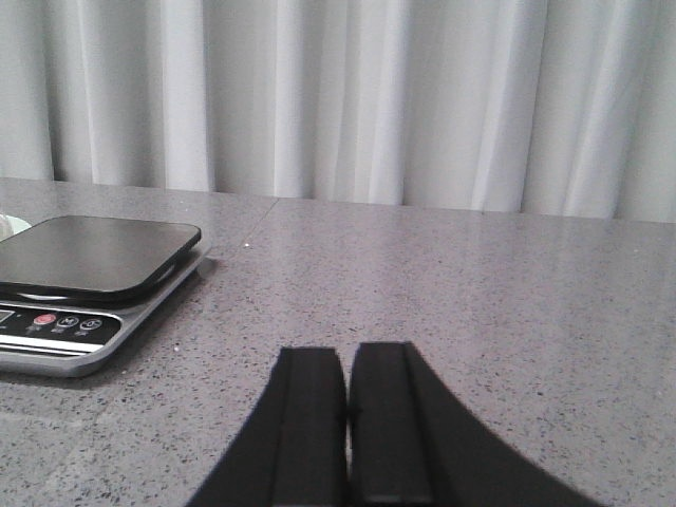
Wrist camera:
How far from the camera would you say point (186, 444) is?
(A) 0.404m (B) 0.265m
B
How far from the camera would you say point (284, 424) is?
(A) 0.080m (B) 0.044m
A
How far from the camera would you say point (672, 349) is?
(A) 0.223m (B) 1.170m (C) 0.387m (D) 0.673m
C
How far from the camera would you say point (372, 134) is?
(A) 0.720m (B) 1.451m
A
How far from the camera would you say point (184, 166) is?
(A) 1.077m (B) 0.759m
B
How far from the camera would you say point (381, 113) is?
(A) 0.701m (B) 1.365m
A
